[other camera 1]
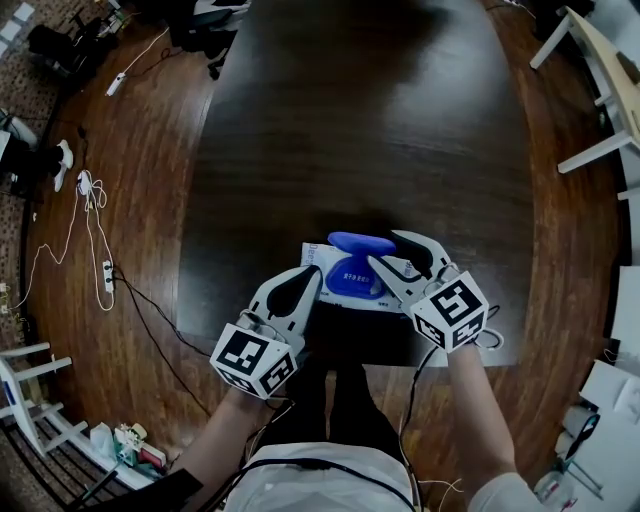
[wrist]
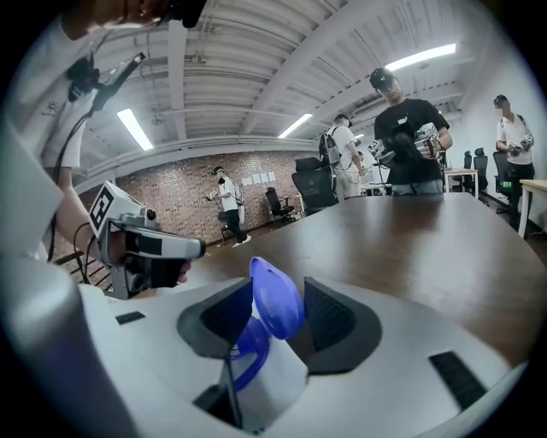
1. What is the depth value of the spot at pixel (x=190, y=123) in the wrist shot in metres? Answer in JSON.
{"estimate_m": 2.31}
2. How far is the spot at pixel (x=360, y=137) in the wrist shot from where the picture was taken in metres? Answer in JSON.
{"estimate_m": 4.13}
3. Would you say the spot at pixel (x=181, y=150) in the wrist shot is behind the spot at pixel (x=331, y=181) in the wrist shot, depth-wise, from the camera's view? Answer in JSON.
{"estimate": true}
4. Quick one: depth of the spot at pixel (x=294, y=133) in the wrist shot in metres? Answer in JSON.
{"estimate_m": 3.95}
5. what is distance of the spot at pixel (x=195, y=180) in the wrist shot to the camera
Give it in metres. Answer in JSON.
{"estimate_m": 3.01}
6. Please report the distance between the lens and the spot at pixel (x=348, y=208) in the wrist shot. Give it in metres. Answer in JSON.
{"estimate_m": 0.65}
